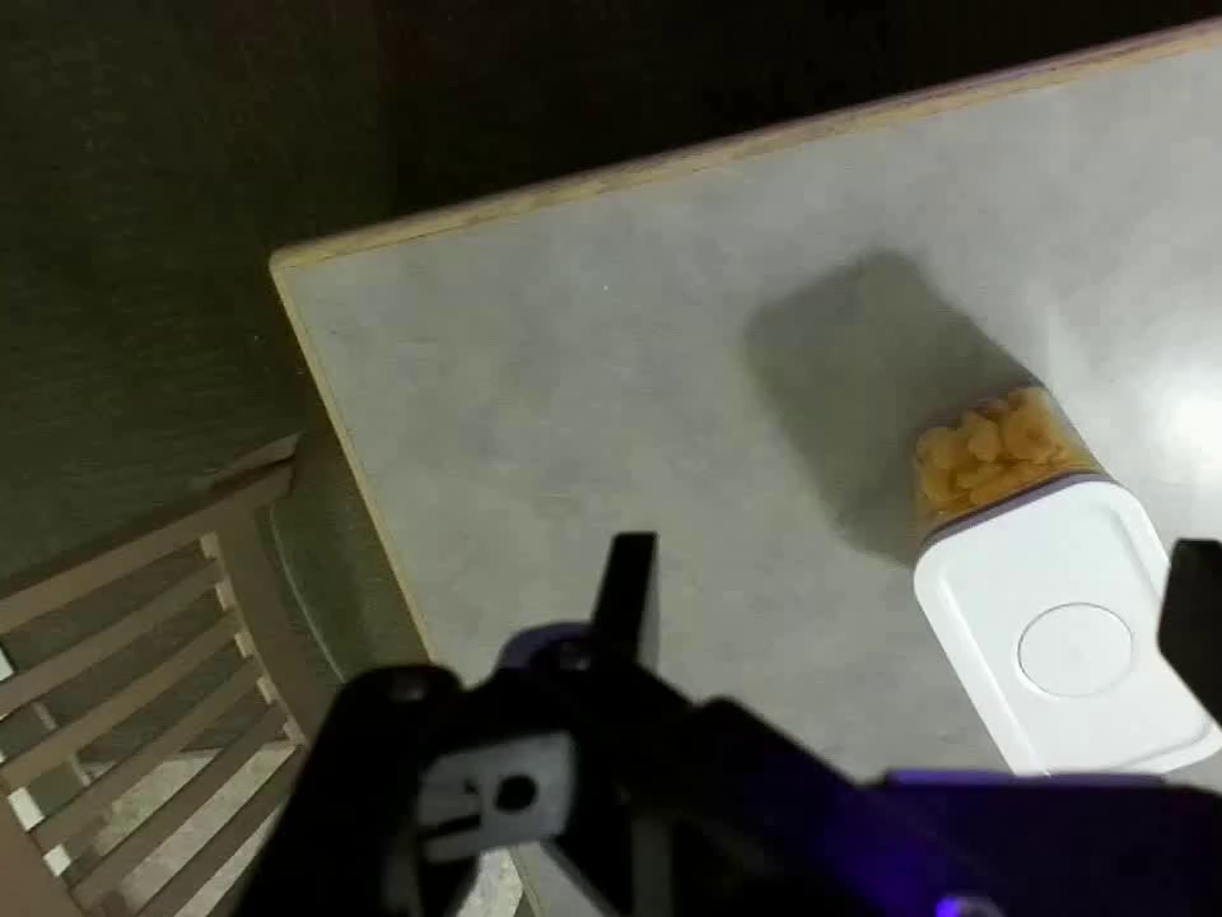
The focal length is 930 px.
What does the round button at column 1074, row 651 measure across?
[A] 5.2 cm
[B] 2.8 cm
[A]
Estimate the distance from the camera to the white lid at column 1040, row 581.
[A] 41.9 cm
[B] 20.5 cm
[A]
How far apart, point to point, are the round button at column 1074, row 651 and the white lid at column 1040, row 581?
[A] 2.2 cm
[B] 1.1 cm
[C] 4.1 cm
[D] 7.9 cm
[C]
